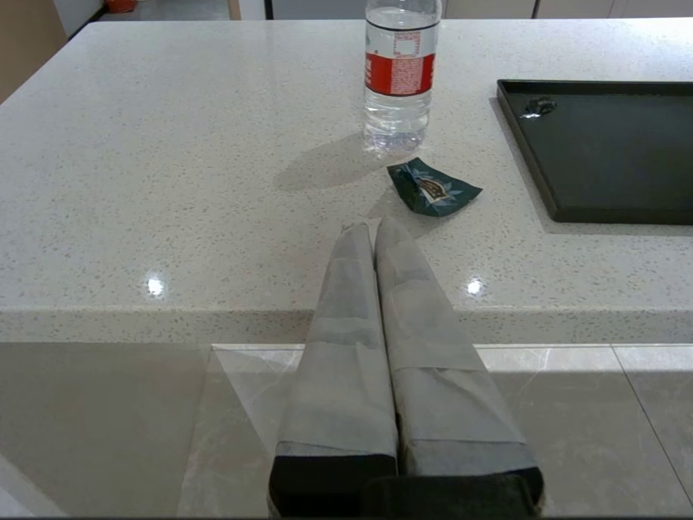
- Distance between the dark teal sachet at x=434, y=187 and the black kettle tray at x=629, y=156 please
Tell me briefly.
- Around 19.8 centimetres.
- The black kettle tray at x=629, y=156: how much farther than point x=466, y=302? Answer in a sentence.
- It's 13.6 centimetres deeper.
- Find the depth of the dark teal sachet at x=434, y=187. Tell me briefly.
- Roughly 43.8 centimetres.
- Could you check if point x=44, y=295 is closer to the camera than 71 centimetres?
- Yes
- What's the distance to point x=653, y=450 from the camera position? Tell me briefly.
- Close to 113.9 centimetres.
